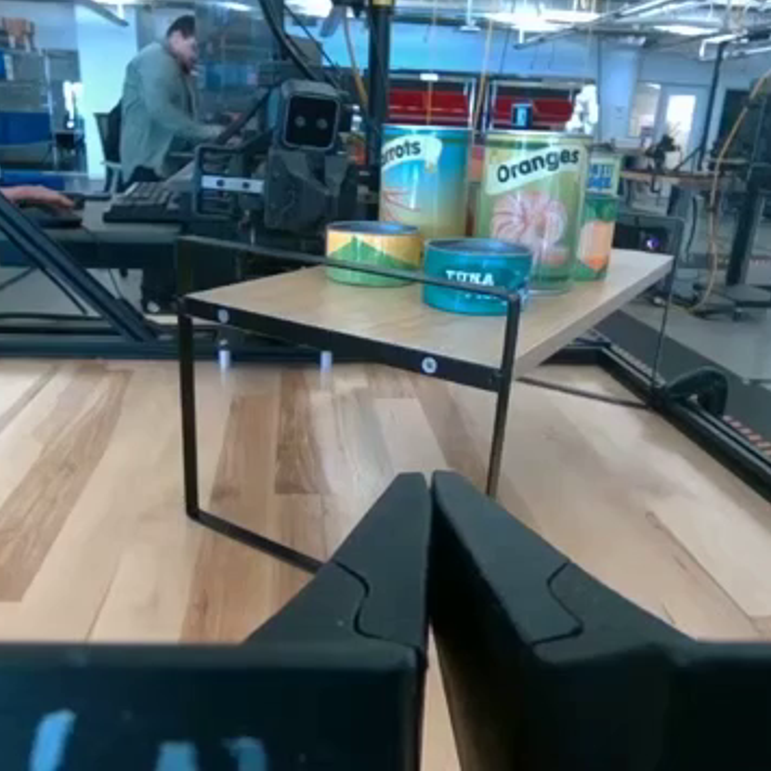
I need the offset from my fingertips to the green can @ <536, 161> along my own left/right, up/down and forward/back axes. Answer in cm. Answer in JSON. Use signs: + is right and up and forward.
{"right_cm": 9.8, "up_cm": 3.5, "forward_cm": 35.7}
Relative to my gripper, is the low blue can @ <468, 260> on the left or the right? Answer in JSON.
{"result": "right"}
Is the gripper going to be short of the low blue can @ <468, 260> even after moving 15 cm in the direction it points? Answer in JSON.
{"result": true}
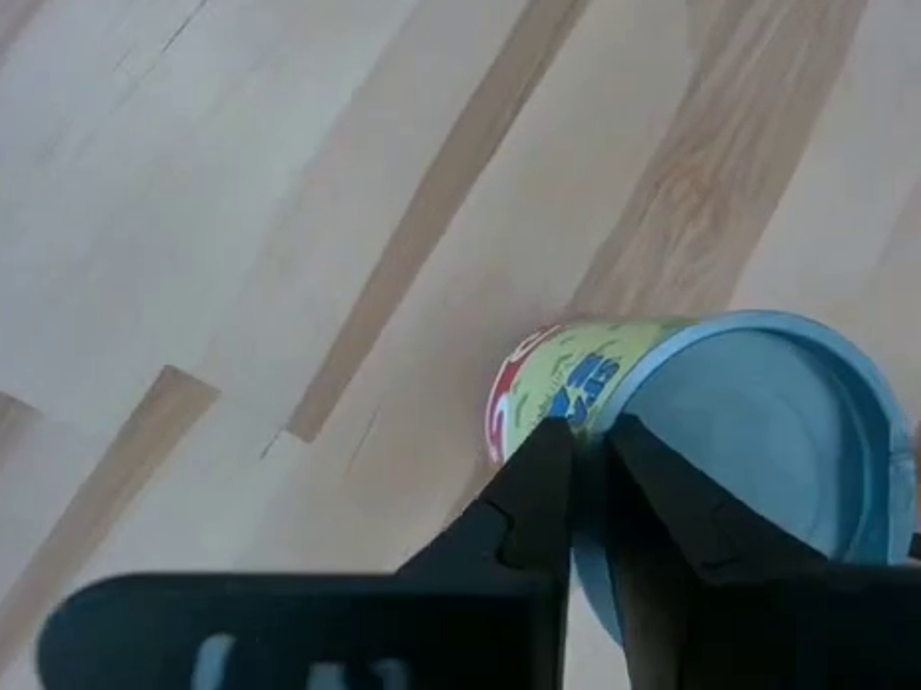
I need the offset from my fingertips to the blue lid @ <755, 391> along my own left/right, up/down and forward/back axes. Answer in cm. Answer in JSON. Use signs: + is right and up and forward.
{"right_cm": 3.0, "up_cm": 0.9, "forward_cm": 0.3}
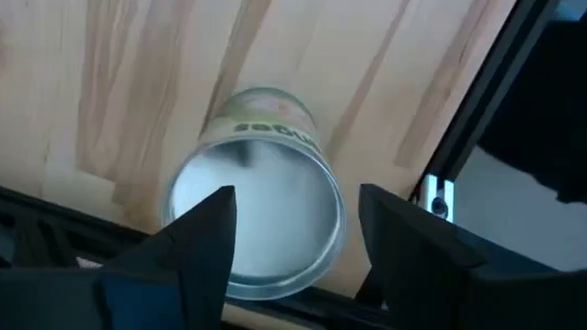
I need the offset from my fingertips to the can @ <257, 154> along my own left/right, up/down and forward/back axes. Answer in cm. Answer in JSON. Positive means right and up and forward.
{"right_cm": -1.3, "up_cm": 1.0, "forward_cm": 1.3}
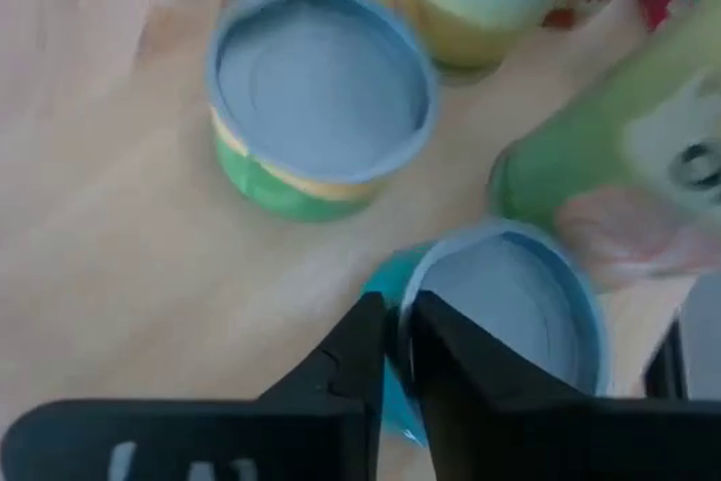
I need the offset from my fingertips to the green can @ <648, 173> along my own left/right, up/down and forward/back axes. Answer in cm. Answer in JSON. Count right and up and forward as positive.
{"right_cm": 6.1, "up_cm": 3.3, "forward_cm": 1.0}
